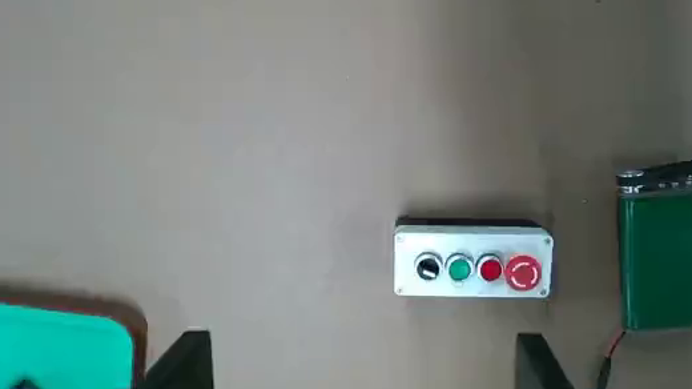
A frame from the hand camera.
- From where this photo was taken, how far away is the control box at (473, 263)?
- 55.1 centimeters
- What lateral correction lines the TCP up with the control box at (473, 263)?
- Right by 8.5 centimeters
